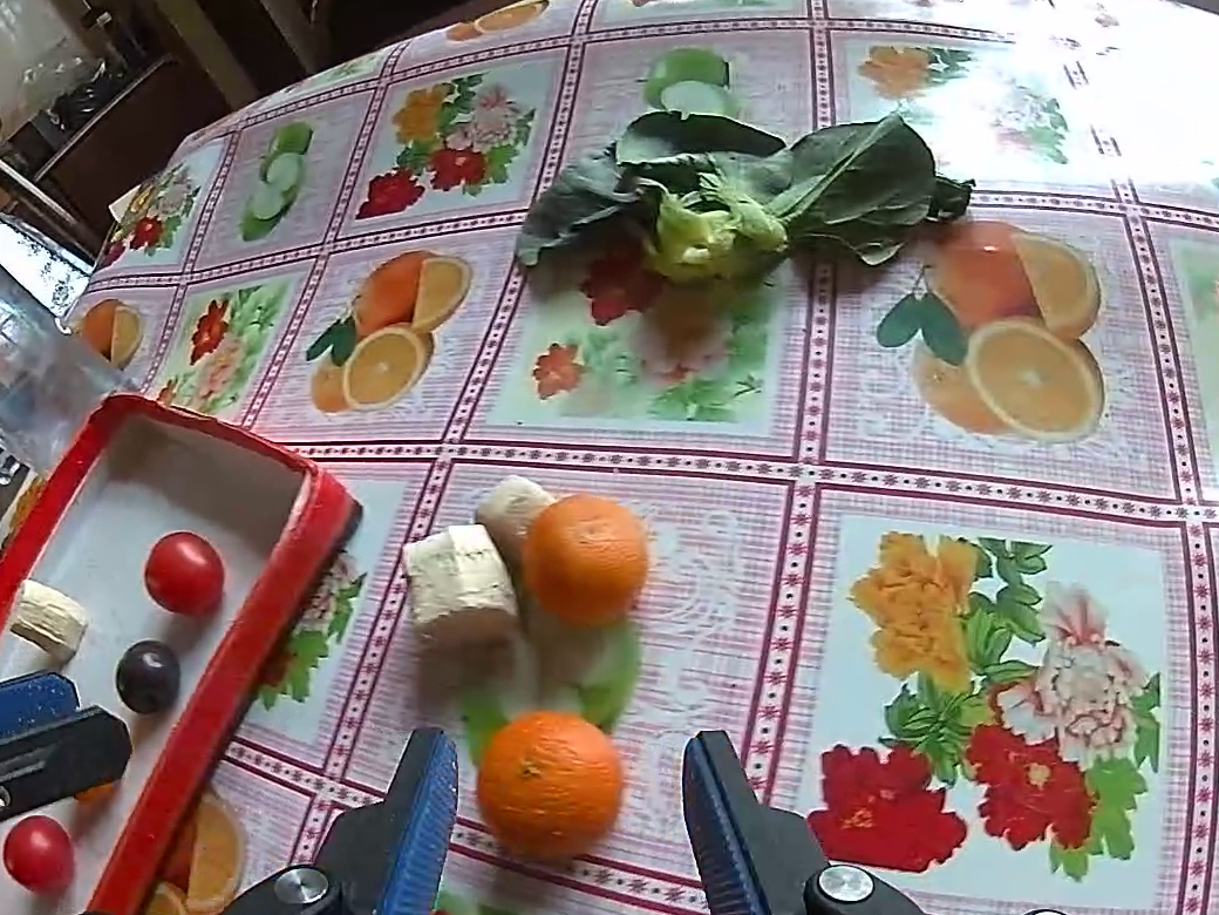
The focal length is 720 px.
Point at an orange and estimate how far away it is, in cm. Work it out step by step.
Position in the image: (552, 768)
Endpoints: (540, 860), (558, 712)
Apparent size = √((558 - 540)² + (860 - 712)²) = 149 px
Physical size ≈ 3.6 cm
Depth = focal length × physical size / apparent size = 720 × 3.6 / 149 = 17.4 cm
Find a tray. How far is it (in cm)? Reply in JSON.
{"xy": [142, 472], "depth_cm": 32.5}
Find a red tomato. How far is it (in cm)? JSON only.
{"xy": [181, 567], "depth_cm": 24.2}
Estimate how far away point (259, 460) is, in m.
0.269
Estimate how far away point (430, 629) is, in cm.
19.4
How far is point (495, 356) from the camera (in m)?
0.269
